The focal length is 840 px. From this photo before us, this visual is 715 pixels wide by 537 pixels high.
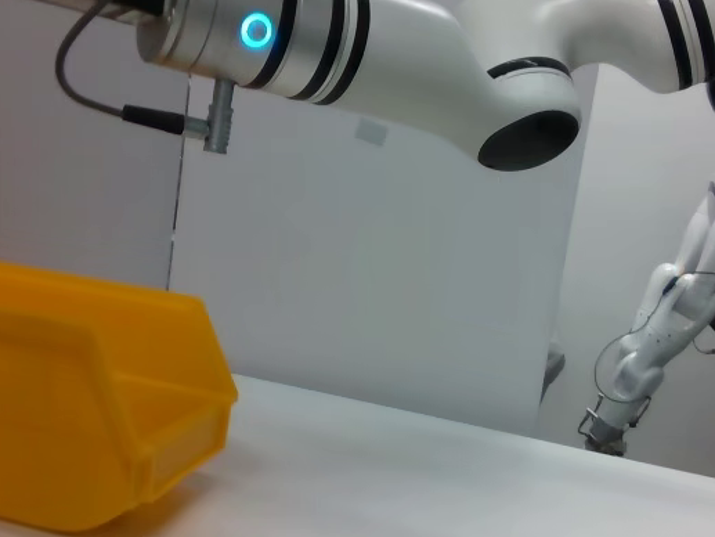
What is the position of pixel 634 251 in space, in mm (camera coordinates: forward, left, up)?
(2278, -734, 45)

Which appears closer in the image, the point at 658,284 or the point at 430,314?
the point at 430,314

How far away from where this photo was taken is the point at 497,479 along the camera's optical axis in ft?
2.09

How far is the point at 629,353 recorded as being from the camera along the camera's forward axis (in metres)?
1.89

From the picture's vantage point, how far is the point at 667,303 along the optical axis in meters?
1.87

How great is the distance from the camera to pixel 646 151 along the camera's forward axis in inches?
88.64

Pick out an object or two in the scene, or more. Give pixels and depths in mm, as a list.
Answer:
- yellow bin [50, 403]: 428 mm

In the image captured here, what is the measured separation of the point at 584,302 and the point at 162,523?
197.9 centimetres

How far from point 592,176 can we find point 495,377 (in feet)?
5.21

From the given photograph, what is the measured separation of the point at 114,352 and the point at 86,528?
139 mm

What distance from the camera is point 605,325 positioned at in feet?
7.57

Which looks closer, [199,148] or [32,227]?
[32,227]

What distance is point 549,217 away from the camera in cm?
80.1

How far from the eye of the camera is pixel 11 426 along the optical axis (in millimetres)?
436

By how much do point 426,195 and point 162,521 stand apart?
17.35 inches

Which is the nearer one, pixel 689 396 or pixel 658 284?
pixel 658 284

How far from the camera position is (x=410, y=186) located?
32.43 inches

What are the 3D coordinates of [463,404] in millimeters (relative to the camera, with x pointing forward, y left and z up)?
(825, -104, -134)
